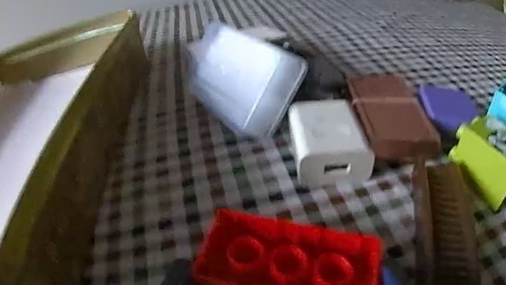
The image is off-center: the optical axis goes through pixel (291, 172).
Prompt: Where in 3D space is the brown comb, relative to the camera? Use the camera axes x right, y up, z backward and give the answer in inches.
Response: (2.8, -0.8, -5.1)

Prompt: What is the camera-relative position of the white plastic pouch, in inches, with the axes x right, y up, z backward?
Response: (-0.8, 2.1, -6.8)

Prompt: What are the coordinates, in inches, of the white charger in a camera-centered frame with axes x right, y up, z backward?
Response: (0.8, 0.7, -6.1)

